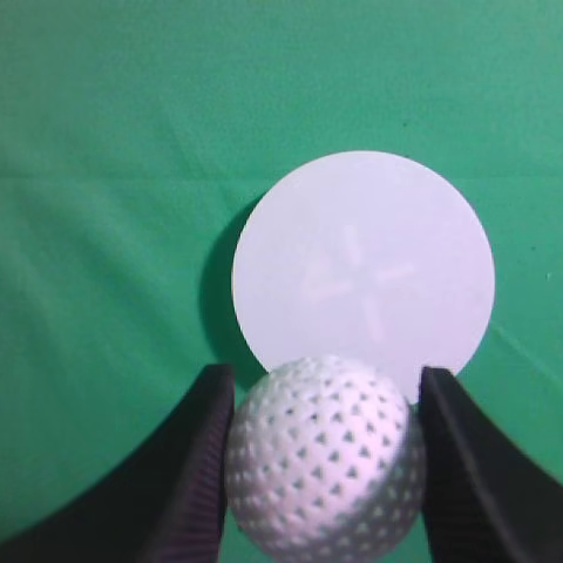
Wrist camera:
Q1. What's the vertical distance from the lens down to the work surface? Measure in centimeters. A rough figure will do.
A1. 27 centimeters.

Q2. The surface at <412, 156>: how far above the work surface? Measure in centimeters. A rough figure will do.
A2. 0 centimeters.

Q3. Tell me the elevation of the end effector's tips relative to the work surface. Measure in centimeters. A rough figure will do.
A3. 15 centimeters.

